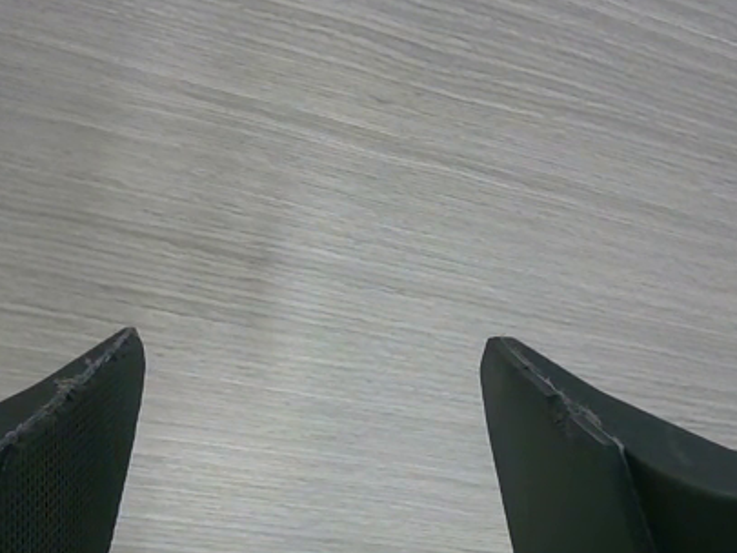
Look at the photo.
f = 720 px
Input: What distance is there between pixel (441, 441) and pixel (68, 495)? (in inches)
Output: 10.6in
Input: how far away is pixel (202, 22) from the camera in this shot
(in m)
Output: 0.310m
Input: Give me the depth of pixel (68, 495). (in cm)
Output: 10.3cm
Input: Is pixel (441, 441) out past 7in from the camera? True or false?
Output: true
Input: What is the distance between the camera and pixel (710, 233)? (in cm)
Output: 39.2cm
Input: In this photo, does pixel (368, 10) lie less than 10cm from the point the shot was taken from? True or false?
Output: false
